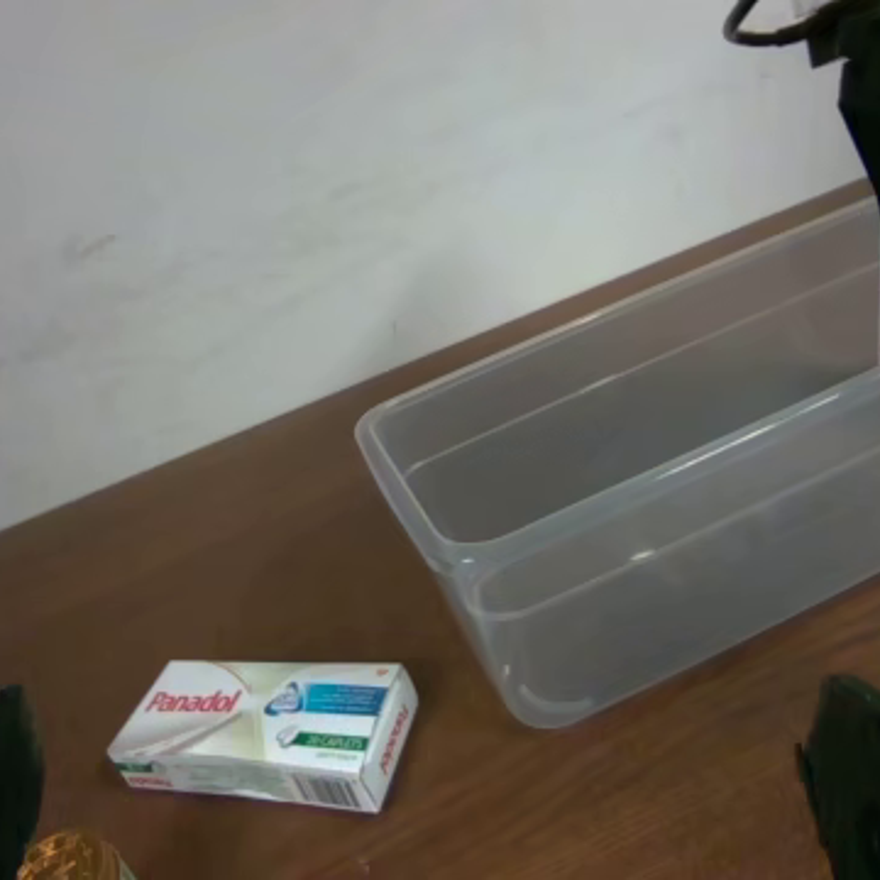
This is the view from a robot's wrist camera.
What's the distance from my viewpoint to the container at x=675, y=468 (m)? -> 0.25 m
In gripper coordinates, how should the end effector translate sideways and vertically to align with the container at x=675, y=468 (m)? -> Right by 0.08 m, down by 0.05 m
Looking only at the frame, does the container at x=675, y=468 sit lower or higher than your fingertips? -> Higher
